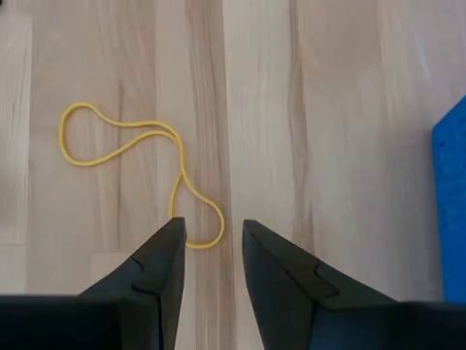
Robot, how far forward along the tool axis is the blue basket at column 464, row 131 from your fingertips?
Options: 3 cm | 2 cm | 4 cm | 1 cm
4 cm
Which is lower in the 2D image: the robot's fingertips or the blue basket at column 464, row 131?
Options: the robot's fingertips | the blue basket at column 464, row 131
the robot's fingertips
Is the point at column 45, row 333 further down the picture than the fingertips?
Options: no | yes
yes
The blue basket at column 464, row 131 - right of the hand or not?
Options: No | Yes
Yes
